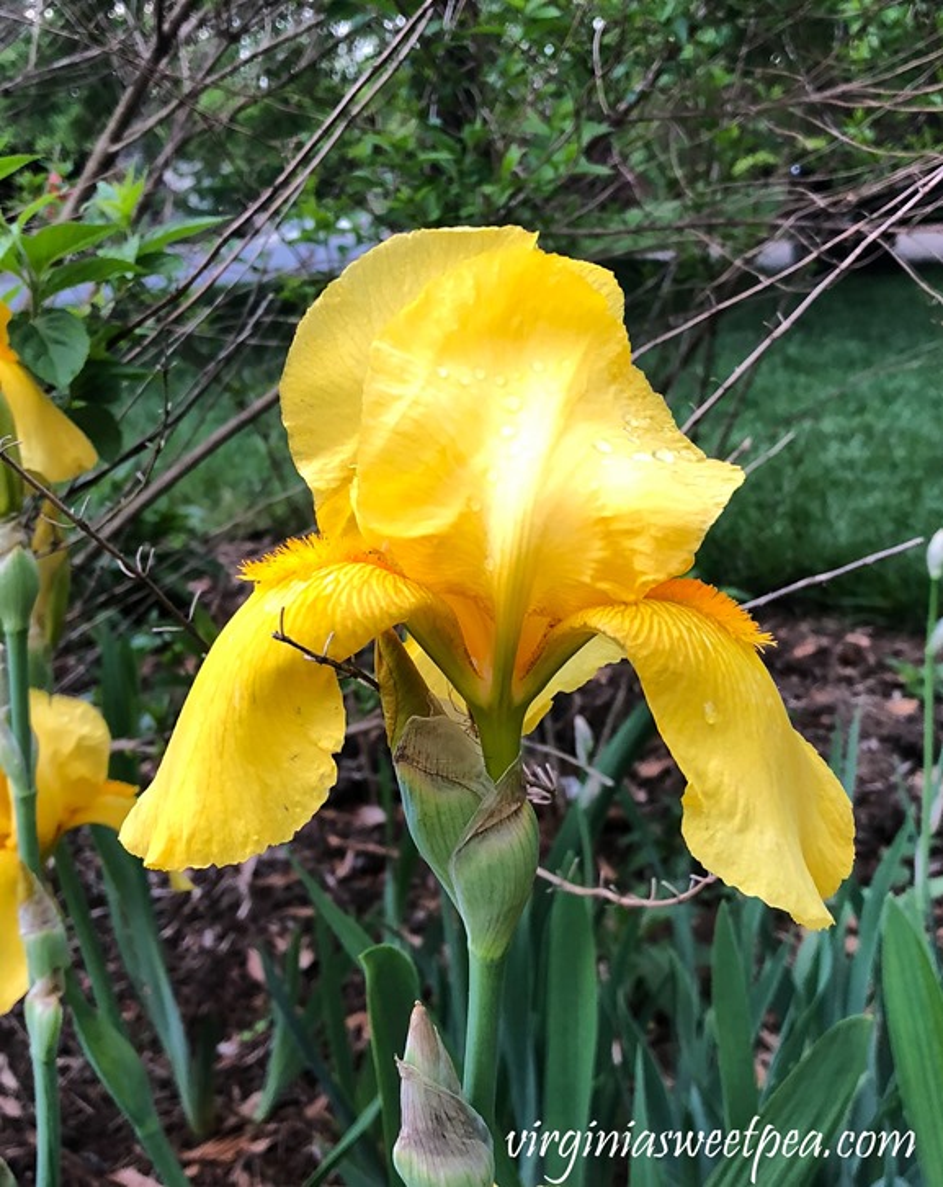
### Estimate the camera's range to the green bud sheath near (429, 759).
Maybe 258 millimeters.

### Find the distance between the drooping fall petal near (734, 751) and the camera.
I'd say 252 millimeters.

### Set the gripper width for the upright yellow standard petal near (525, 447): how wide is it?
Maybe 61 millimeters.

### For a 250 millimeters opening, is the yellow iris flower near (494, 566) narrow enough?
yep

